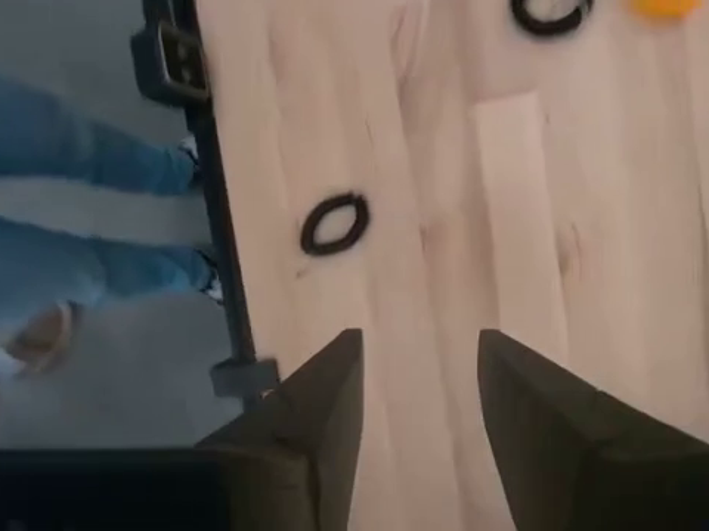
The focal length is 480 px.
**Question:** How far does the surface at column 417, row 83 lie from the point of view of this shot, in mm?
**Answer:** Roughly 341mm.

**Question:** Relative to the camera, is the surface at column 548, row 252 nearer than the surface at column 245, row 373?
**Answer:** yes

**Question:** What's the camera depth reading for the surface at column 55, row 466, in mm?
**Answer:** About 35mm.

